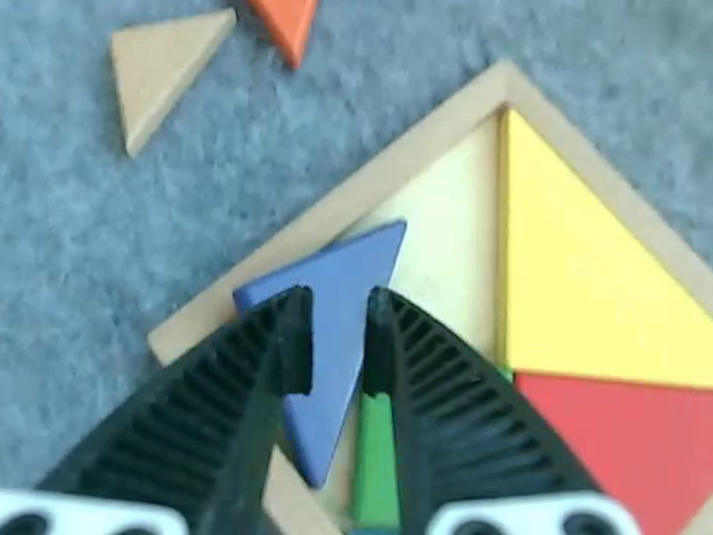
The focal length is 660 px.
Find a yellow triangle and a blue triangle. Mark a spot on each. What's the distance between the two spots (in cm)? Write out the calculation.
Yellow triangle: at (159, 56), depth ≈ 18.6 cm
Blue triangle: at (341, 276), depth ≈ 16.6 cm
Gap in the image plane ≈ 7.8 cm
Depth gap = 18.6 − 16.6 = 2.0 cm
Distance = √(gap in the image plane² + depth gap²) = √(7.8² + 2.0²) = 8.1 cm
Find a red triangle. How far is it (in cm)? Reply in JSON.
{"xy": [657, 445], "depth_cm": 16.1}
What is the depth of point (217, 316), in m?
0.165
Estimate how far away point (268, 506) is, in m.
0.150
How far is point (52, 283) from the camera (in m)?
0.170
